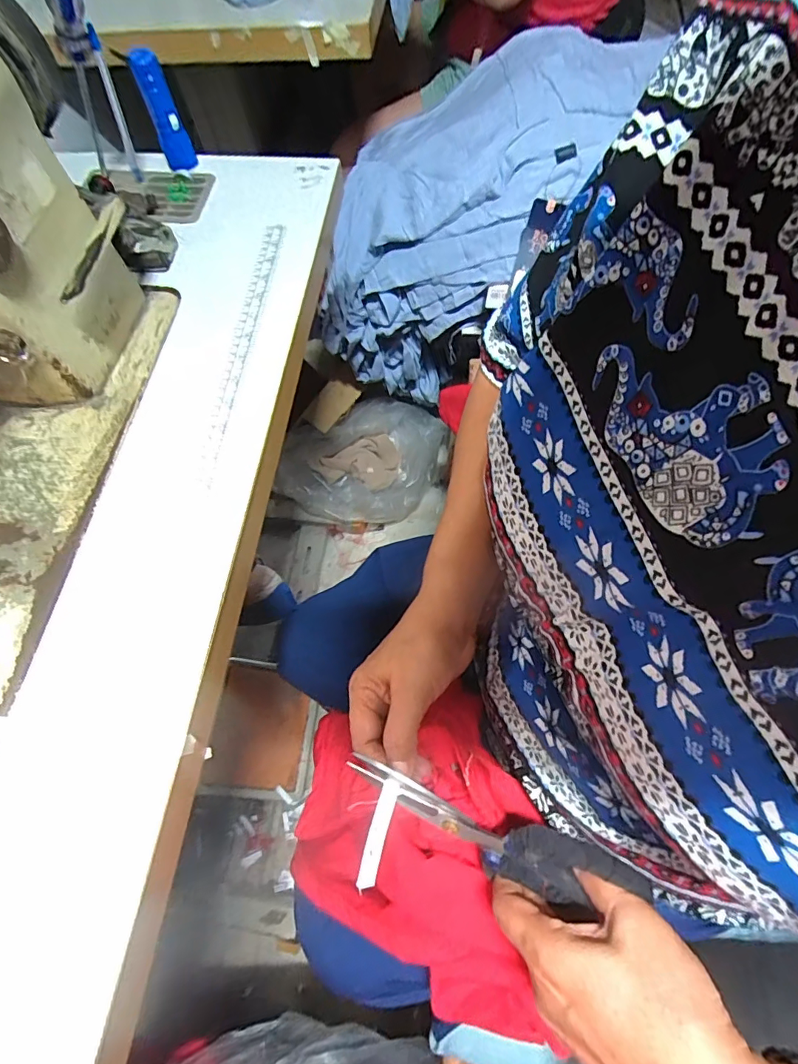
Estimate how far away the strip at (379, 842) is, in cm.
29.0
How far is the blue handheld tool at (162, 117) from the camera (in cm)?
48.1
